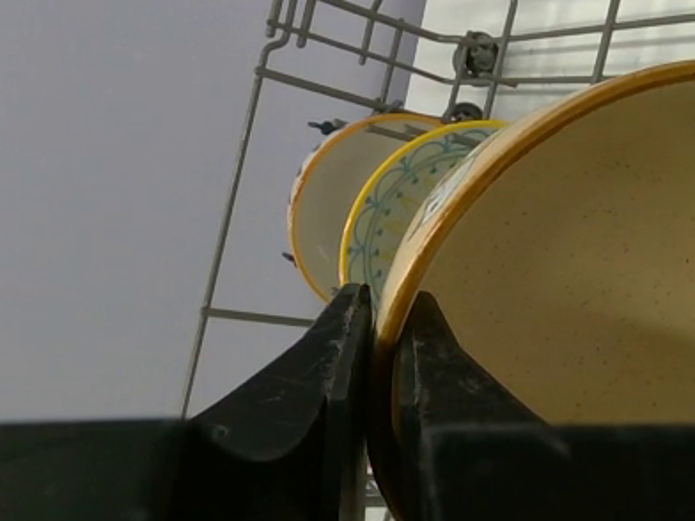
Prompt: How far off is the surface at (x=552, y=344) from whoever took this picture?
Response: 0.158 m

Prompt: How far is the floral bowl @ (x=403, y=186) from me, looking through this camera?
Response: 0.300 m

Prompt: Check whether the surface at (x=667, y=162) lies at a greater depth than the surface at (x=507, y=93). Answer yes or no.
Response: no

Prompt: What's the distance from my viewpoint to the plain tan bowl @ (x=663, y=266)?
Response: 0.156 m

